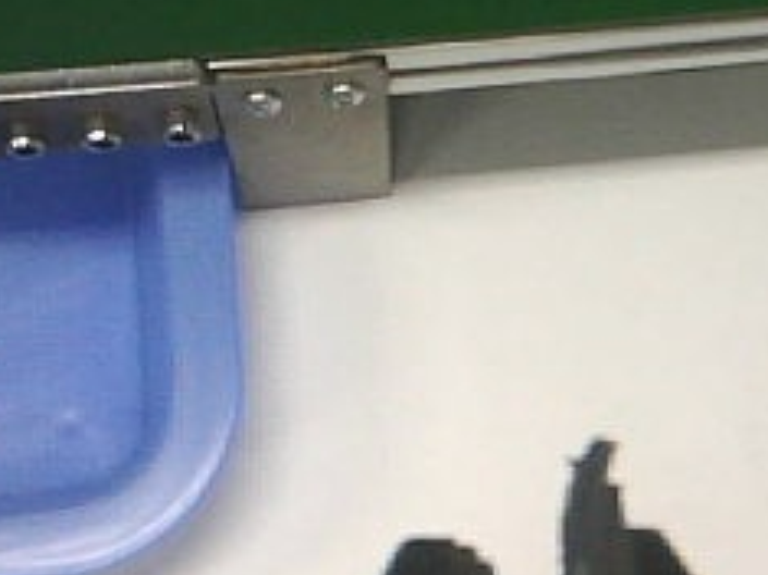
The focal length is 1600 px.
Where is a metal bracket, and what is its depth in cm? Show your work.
Position in the image: (308, 119)
Edge pixels: (224, 135), (387, 126)
Apparent size = √((387 − 224)² + (135 − 126)²) = 163 px
True size ≈ 3.3 cm
Depth = focal length × true size / apparent size = 1600 × 3.3 / 163 = 32.4 cm
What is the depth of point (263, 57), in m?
0.299
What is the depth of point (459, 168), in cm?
36.5
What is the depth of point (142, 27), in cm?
29.8
